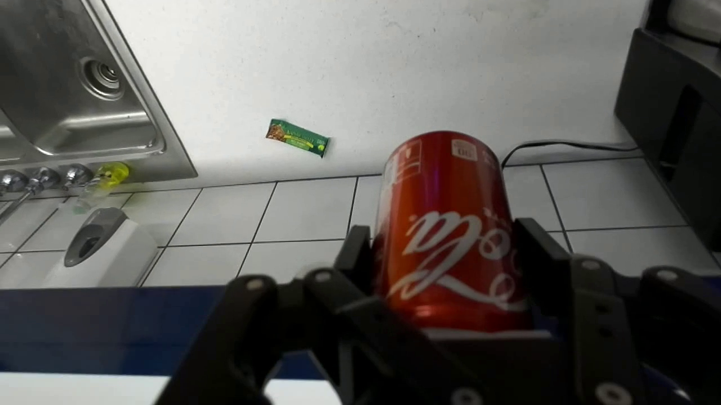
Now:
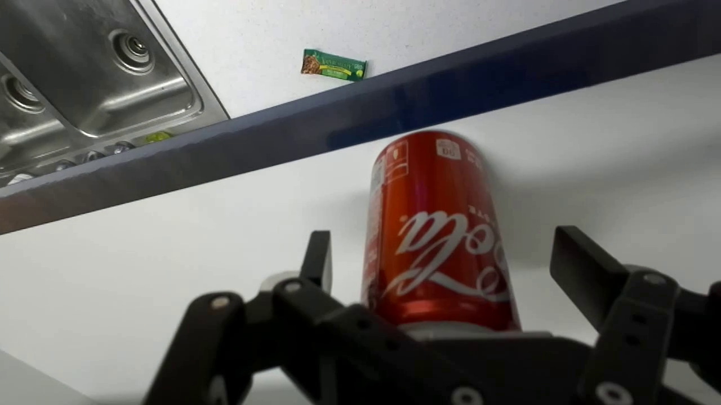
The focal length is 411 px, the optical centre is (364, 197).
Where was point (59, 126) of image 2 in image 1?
[9, 133]
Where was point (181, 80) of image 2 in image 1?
[147, 117]
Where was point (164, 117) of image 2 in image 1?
[124, 149]
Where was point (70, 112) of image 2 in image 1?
[26, 124]
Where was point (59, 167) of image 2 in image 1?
[7, 178]
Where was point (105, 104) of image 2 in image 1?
[66, 122]
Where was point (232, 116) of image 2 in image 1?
[194, 160]
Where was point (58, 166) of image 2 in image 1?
[6, 176]
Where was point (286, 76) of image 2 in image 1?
[251, 137]
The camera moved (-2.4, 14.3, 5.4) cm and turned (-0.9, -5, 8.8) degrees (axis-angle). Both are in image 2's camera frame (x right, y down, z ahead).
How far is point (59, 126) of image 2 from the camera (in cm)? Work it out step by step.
In image 1: (9, 133)
Lens distortion: small
With the camera's turn undone = (9, 133) rotated by (0.9, 5, -8.8) degrees = (61, 180)
Disparity in y = 180 - 126 = 54 px
Pixels from centre = 180 - 197 = -17 px
Depth = (focal length * move down - pixels from centre * move ahead) / disparity = (411 * 14.3 - (-17) * 5.4) / 54 = (5877.3 - (-91.8)) / 54 = 5969.1 / 54 = 110.5 cm
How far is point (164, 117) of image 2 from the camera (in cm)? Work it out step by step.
In image 1: (124, 149)
Lens distortion: small
With the camera's turn undone = (124, 149) rotated by (0.9, 5, -8.8) degrees = (165, 178)
Disparity in y = 178 - 117 = 61 px
Pixels from centre = 178 - 197 = -19 px
Depth = (focal length * move down - pixels from centre * move ahead) / disparity = (411 * 14.3 - (-19) * 5.4) / 61 = (5877.3 - (-102.6)) / 61 = 5979.9 / 61 = 98.0 cm
